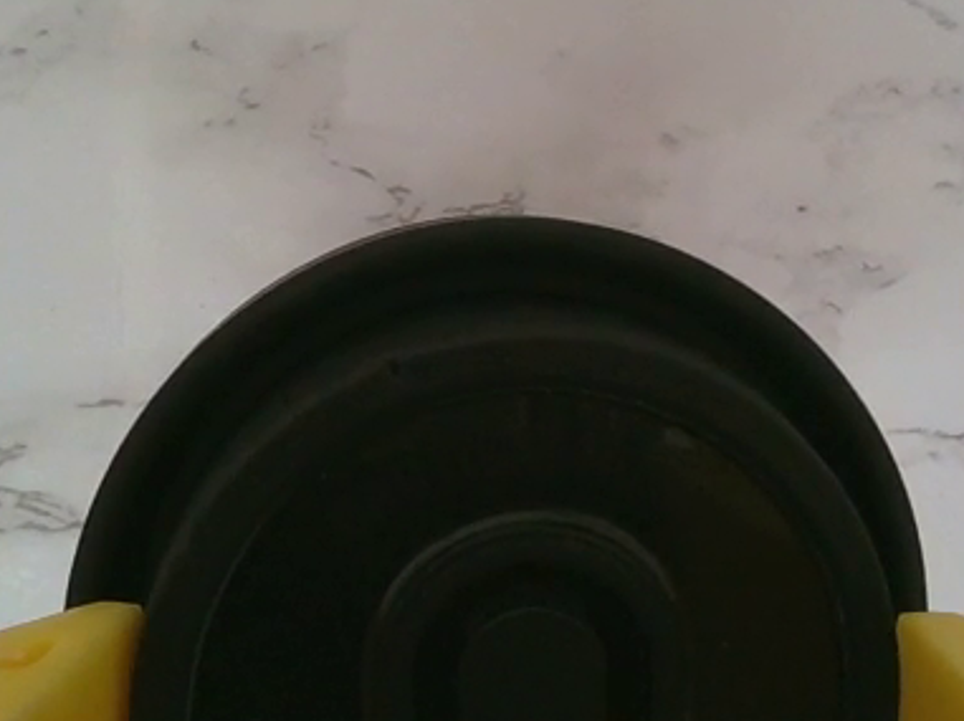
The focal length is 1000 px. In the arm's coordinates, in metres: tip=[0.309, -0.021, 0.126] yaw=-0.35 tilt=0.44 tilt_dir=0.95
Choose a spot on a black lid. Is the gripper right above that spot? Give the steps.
Black lid: pixel (509, 535)
Where the gripper would land: (518, 655)
Error right in the picture ~ -0.002 m
Error up in the picture ~ 0.014 m
Picture right, in the arm's axes = (cos(yaw), sin(yaw)) = (cos(-0.35), sin(-0.35)) = (0.939, -0.343)
Picture up, in the arm's axes = (-sin(yaw), cos(yaw)) = (0.343, 0.939)
Move = error right * picture right + error up * picture up = -0.002 * (0.939, -0.343) + 0.014 * (0.343, 0.939) = (0.003, 0.014) m
Target = tip + move = (0.309, -0.021) + (0.003, 0.014) = (0.312, -0.007) m
Distance to move = sqrt(0.003**2 + 0.014**2) = 0.014 m
Lined up (within 0.02 m)? 0.014 < 0.02, so yes
